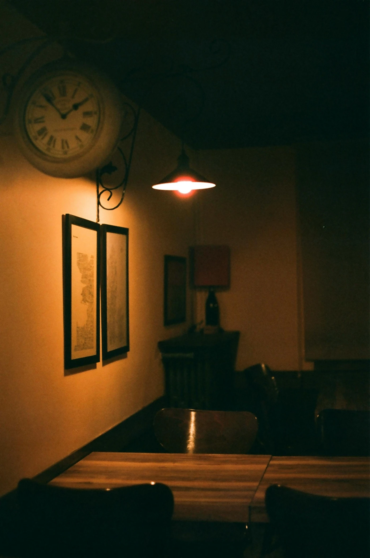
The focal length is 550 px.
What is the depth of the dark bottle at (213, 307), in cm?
542.2
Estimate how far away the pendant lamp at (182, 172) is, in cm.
278.1
